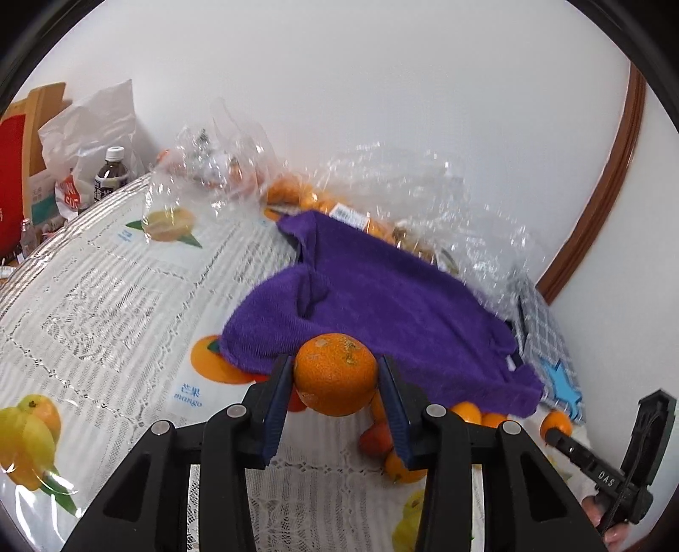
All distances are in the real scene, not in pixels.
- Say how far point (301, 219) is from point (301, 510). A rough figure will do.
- 279 millimetres
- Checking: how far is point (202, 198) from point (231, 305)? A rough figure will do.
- Straight line: 146 millimetres.
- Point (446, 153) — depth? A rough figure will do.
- Around 436 millimetres.
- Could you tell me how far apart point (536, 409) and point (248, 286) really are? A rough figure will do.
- It comes to 408 millimetres.
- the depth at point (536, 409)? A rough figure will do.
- Looks like 266 millimetres.
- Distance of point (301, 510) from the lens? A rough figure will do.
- I'd estimate 103 millimetres.
